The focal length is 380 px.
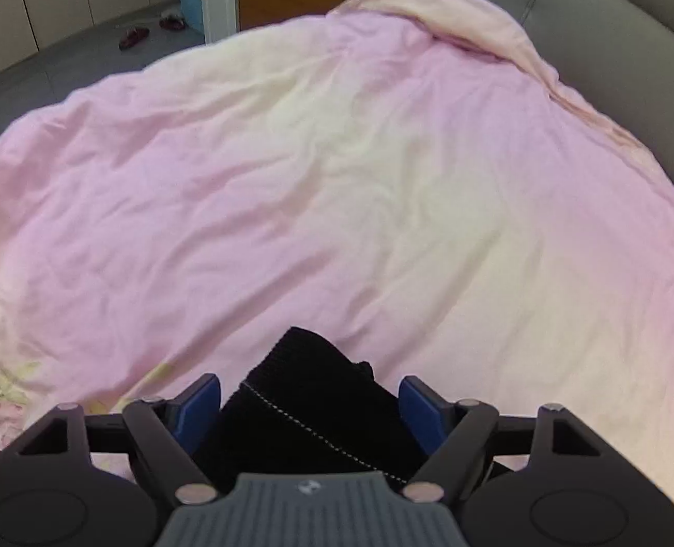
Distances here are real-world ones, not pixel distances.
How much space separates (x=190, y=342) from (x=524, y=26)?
97.4 cm

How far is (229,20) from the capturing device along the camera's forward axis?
152.4 centimetres

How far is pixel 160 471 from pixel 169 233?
30.3cm

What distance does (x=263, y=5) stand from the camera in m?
1.309

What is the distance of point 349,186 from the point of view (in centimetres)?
37.3

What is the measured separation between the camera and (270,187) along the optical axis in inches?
14.26

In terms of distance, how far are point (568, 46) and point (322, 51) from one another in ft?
1.973

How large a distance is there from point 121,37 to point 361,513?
2980 mm

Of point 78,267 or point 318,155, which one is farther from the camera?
point 318,155

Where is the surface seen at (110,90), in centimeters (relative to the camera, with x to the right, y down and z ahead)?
(-28.9, -24.5, 40.2)

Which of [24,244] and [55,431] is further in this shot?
[24,244]

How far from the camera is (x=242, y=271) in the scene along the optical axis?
1.012ft

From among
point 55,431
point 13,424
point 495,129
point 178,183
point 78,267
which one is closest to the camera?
point 55,431

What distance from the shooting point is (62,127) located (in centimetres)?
35.2

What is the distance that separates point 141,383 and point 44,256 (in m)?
0.181

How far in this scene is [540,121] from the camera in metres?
0.483

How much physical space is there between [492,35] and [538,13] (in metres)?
0.342

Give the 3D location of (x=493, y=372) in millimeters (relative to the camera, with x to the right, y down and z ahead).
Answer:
(127, 78, 286)

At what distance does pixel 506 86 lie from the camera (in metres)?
0.517

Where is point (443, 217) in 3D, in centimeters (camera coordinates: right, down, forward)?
(10.2, -5.4, 36.1)

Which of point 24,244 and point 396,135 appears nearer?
point 24,244

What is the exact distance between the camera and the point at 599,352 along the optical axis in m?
0.301

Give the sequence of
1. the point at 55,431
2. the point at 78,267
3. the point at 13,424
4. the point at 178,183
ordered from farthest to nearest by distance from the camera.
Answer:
1. the point at 178,183
2. the point at 78,267
3. the point at 13,424
4. the point at 55,431
